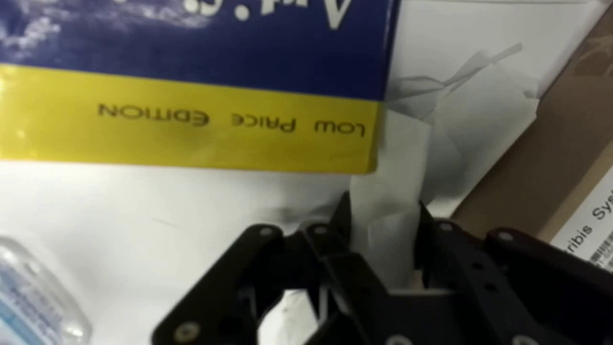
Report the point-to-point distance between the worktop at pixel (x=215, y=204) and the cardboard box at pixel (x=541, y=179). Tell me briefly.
About 6 inches apart.
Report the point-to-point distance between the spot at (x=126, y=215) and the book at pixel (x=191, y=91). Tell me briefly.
About 3 inches apart.
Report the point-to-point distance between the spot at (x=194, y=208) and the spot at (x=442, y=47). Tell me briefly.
About 5 inches apart.
